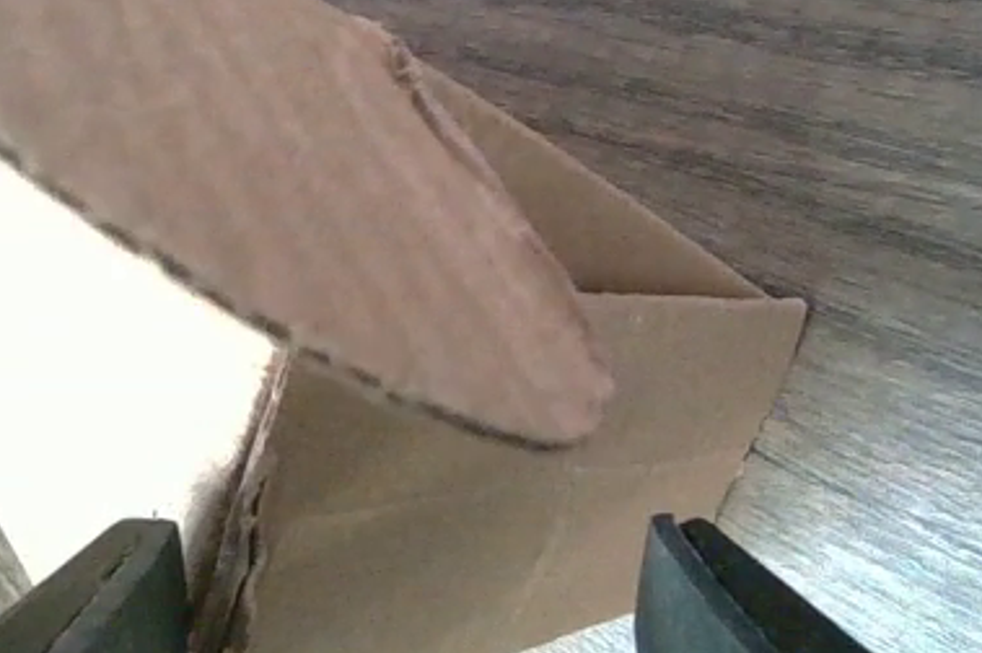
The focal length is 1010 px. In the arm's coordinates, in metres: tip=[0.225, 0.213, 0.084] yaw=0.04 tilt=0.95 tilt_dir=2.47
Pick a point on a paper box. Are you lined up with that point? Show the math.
Paper box: pixel (449, 485)
Where the gripper would land, going straight down: (788, 496)
Error right in the picture ≈ -0.004 m
Error up in the picture ≈ 0.007 m
Picture right, in the arm's axes = (cos(yaw), sin(yaw)) = (cos(0.04), sin(0.04)) = (0.999, 0.040)
Picture up, in the arm's axes = (-sin(yaw), cos(yaw)) = (-0.040, 0.999)
Move = error right × picture right + error up × picture up = -0.004 × (0.999, 0.040) + 0.007 × (-0.040, 0.999) = (-0.004, 0.007) m
Goal = tip + move = (0.225, 0.213) + (-0.004, 0.007) = (0.221, 0.220) m
Distance to move = √((-0.004)² + 0.007²) = 0.008 m
Lined up (within 0.02 m)? 0.008 < 0.02, so yes
